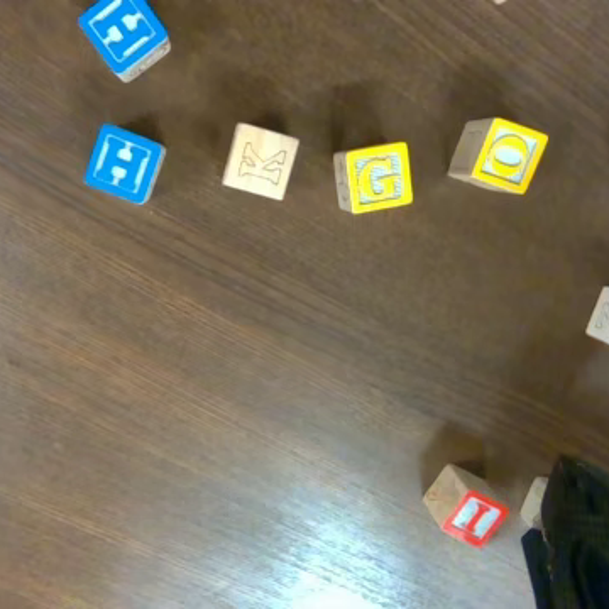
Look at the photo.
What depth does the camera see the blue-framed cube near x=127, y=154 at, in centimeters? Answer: Somewhere near 26.1 centimeters.
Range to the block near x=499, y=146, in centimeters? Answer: Somewhere near 26.8 centimeters.
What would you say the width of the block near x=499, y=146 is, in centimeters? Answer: About 4.0 centimeters.
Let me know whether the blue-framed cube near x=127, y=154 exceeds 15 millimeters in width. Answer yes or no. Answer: Yes.
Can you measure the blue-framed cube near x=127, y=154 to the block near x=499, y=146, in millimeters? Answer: I get 181 millimeters.
